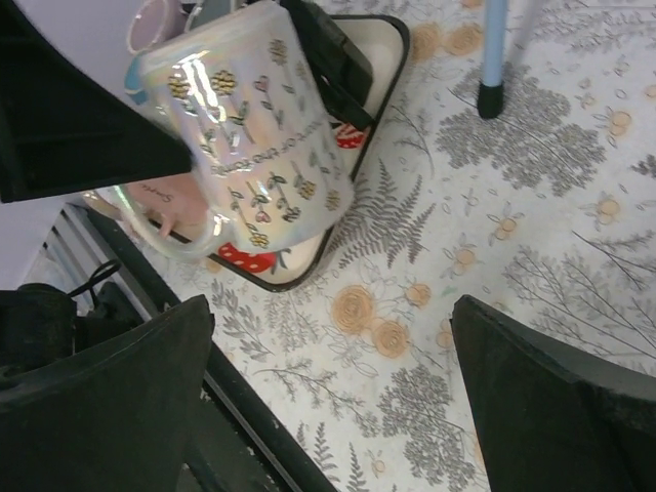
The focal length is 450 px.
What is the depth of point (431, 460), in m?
0.297
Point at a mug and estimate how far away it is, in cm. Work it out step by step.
Location: (228, 79)
Edge pixels: (175, 38), (258, 252)
Size in pixels = √((258 − 175)² + (252 − 38)²) = 230 px
Actual size ≈ 11.5 cm
Depth = focal length × actual size ÷ size in pixels = 450 × 11.5 ÷ 230 = 22.5 cm
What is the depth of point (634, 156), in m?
0.275
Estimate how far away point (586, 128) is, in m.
0.294
